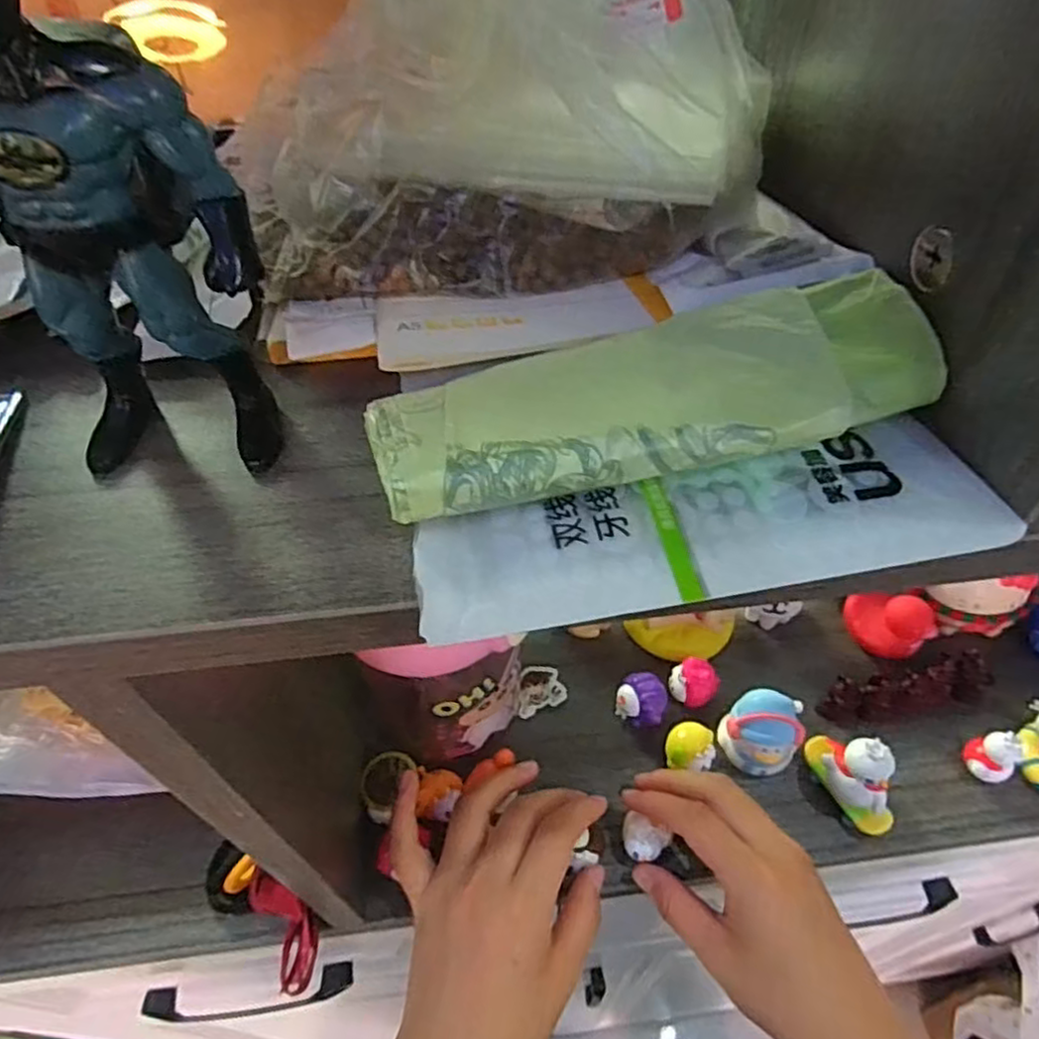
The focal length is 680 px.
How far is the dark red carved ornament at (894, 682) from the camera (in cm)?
41.4
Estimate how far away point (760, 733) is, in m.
0.365
